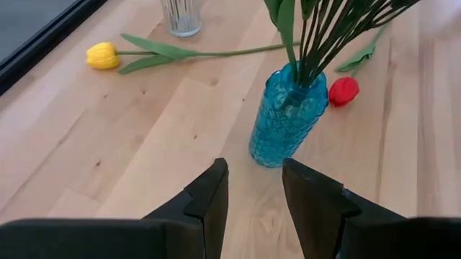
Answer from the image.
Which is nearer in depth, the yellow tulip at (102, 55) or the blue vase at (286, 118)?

The blue vase

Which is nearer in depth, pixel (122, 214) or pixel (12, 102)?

Pixel (122, 214)

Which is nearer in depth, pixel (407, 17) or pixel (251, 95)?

Pixel (251, 95)

